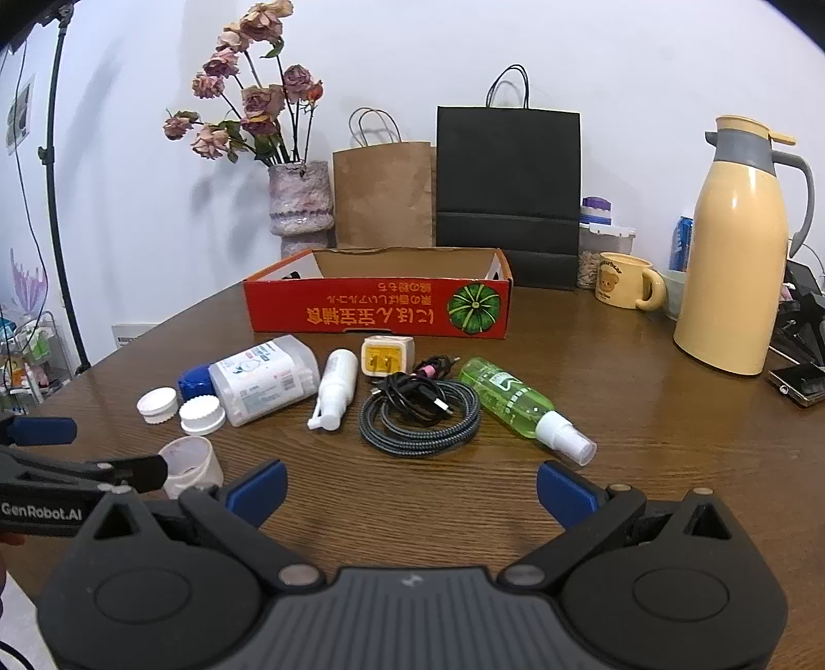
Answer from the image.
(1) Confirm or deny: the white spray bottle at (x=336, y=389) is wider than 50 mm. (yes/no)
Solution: no
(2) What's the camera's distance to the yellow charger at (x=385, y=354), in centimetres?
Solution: 32.7 cm
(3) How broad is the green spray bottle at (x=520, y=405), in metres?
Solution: 0.033 m
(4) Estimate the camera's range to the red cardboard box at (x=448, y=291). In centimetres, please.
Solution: 41.2 cm
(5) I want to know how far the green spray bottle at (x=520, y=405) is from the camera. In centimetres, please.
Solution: 26.1 cm
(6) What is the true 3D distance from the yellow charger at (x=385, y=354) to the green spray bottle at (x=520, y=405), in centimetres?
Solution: 12.5 cm
